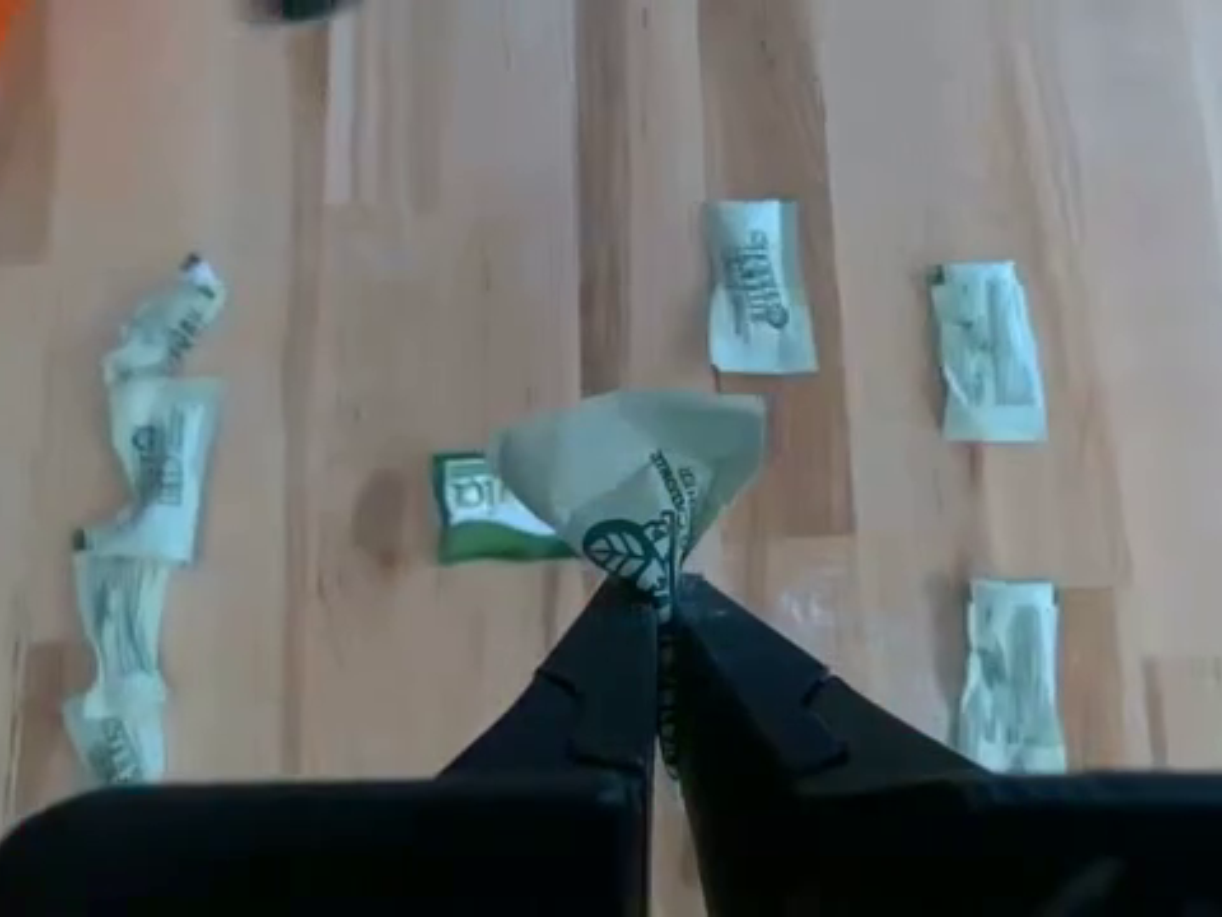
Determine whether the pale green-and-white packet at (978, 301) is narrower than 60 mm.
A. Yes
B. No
A.
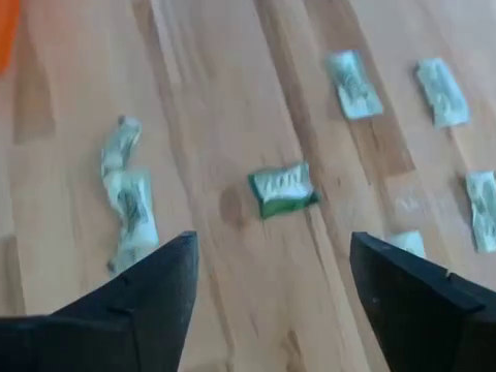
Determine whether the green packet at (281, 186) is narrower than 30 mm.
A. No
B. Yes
A.
